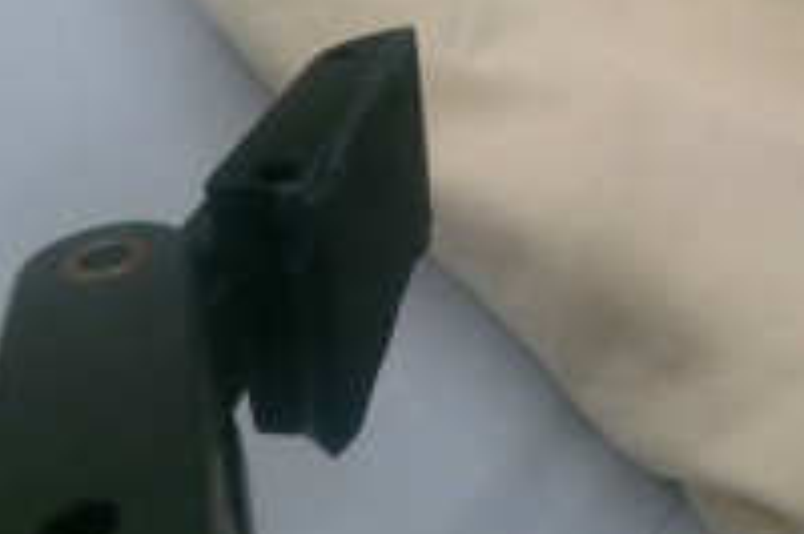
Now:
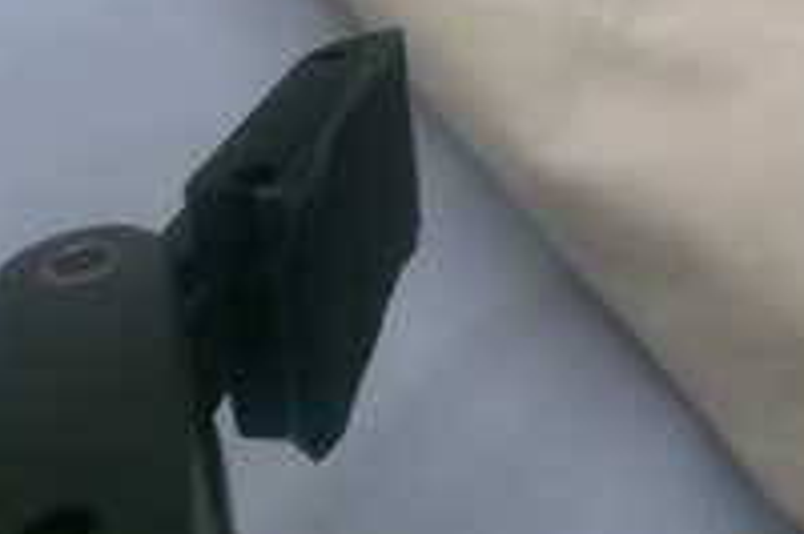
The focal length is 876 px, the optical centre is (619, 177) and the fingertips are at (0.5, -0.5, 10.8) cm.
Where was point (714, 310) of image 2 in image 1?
[554, 287]
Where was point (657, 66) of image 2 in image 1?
[509, 98]
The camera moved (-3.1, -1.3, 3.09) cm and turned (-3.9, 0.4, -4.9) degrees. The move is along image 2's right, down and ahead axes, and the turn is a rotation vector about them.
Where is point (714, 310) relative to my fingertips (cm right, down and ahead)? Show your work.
In image 1: (554, 287)
Lens distortion: small
With the camera's turn undone = (554, 287) rotated by (3.9, -0.4, 4.9) degrees = (542, 221)
Shift in x = 542 - 714 = -172 px
Pixels from centre = 542 - 619 = -77 px
Depth = (focal length · move right - pixels from centre · move ahead) / shift = (876 · (-3.1) - (-77) · 3.09) / (-172) = (-2715.6 - (-237.93)) / (-172) = -2477.67 / (-172) = 14.4 cm
Right of the camera = (x - centre x) · depth / focal length = (714 - 619) · 14.4 / 876 = 1.6 cm
Down from the camera = (y - centre y) · depth / focal length = (310 - 177) · 14.4 / 876 = 2.2 cm
From the fingertips = (right, down, depth) - fingertips = (1.6, 2.2, 14.4) - (0.5, -0.5, 10.8) = (1.1, 2.7, 3.6) cm
Between the fingers? no
